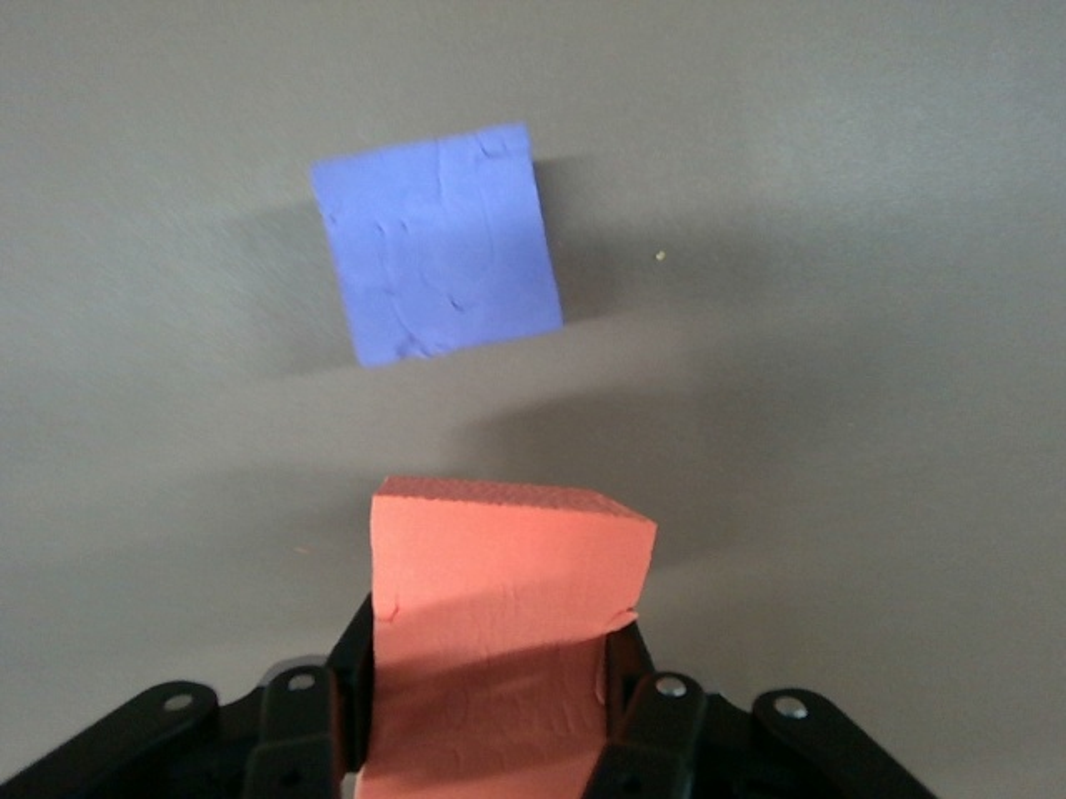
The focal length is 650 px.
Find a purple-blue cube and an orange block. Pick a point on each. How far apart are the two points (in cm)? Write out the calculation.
Purple-blue cube: pixel (435, 225), depth ≈ 18.5 cm
Orange block: pixel (505, 581), depth ≈ 13.4 cm
Difference across the image ≈ 9.1 cm
Depth difference = 18.5 - 13.4 = 5.1 cm
Distance = sqrt(difference across the image^2 + depth difference^2) = sqrt(9.1^2 + 5.1^2) = 10.4 cm
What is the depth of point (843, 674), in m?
0.29
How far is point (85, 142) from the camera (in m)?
0.22
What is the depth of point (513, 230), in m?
0.19
